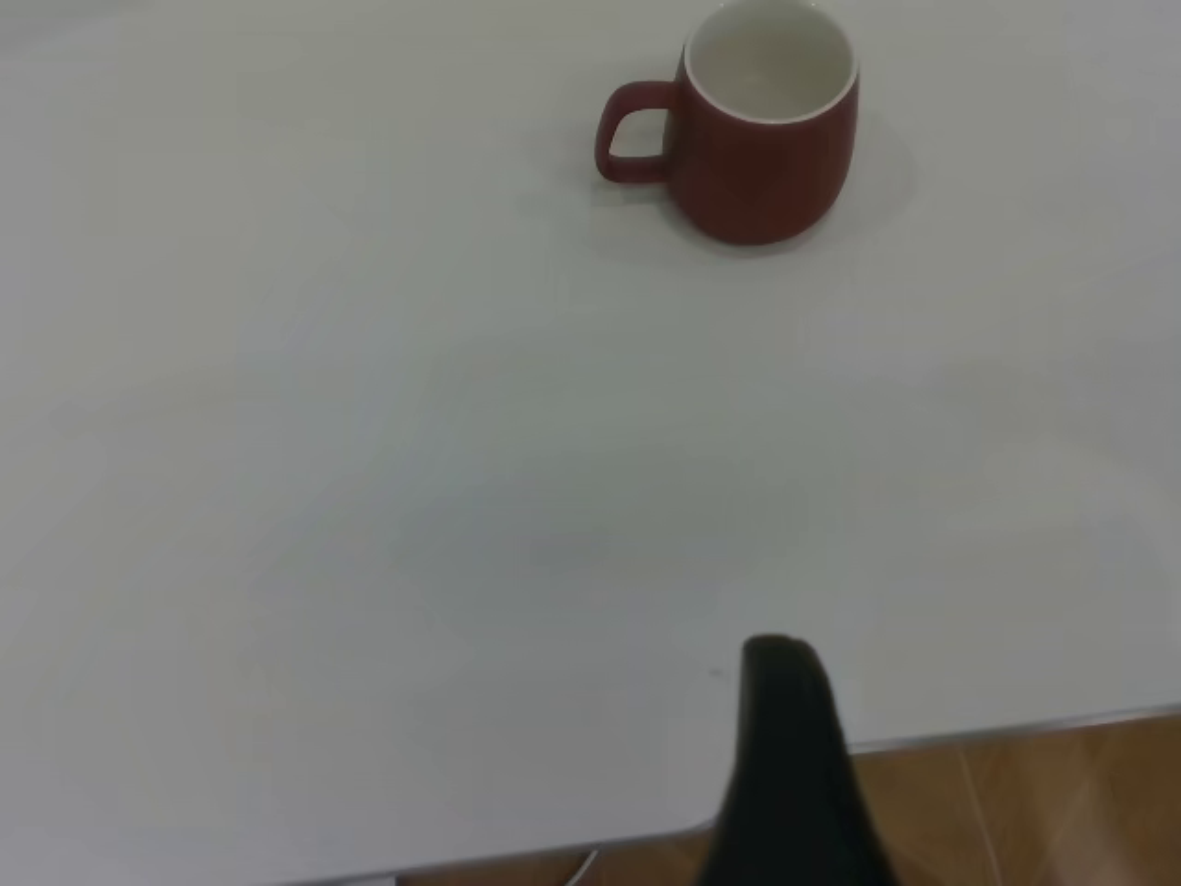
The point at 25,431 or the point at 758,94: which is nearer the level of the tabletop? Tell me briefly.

The point at 25,431 is lower.

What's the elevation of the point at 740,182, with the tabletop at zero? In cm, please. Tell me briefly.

Its height is 4.6 cm.

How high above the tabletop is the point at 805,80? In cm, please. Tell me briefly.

It's 6.5 cm up.

